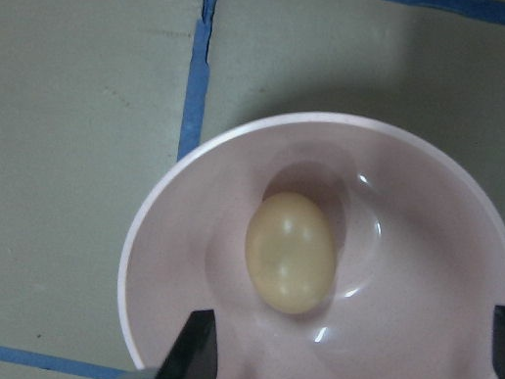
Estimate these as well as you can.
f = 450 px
| the egg position wrt fingertips | Left: 0.9 inches / up: 0.6 inches / forward: 1.6 inches |
